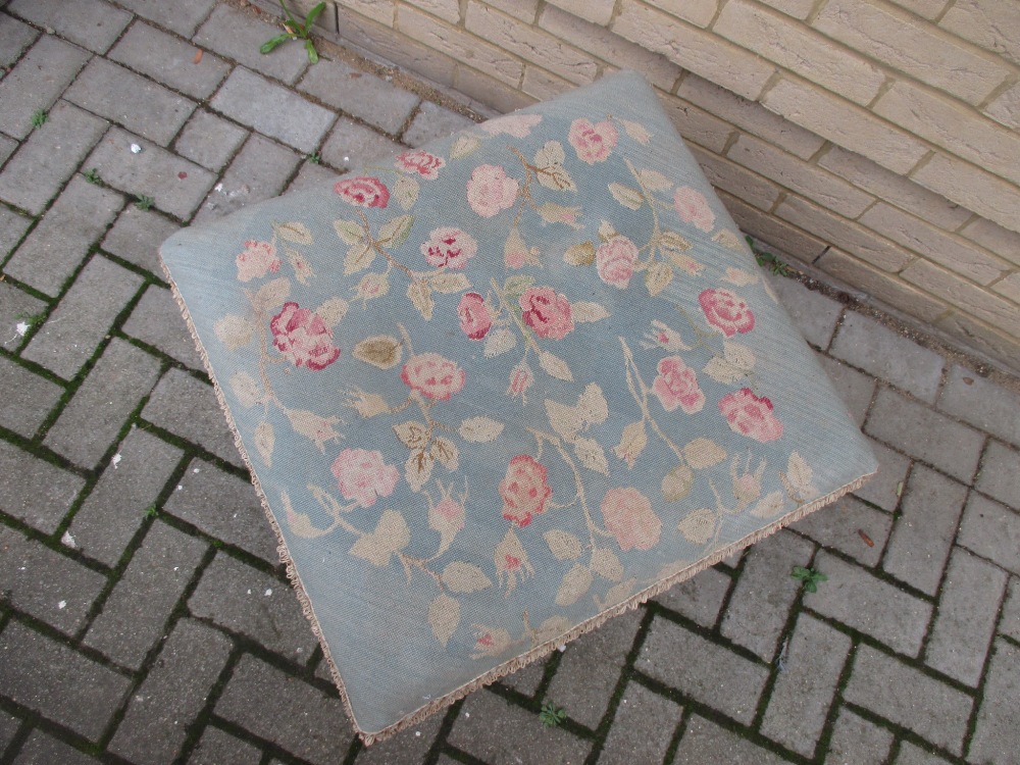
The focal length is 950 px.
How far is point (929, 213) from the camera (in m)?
1.337
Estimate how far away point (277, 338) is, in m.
0.978
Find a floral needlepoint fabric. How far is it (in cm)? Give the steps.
Pixel: (508, 394)
Endpoints: (243, 450), (794, 333)
Span in pixels = √((794 − 243)² + (450 − 333)²) = 563 px
Real span ≈ 58.6 cm
Depth = focal length × real span ÷ span in pixels = 950 × 58.6 ÷ 563 = 98.9 cm
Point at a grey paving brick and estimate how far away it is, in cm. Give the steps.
Pixel: (146, 596)
Endpoints: (109, 657), (183, 534)
Span in pixels = √((183 − 109)² + (657 − 534)²) = 144 px
Real span ≈ 19.4 cm
Depth = focal length × real span ÷ span in pixels = 950 × 19.4 ÷ 144 = 128.0 cm
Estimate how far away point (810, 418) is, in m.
1.014
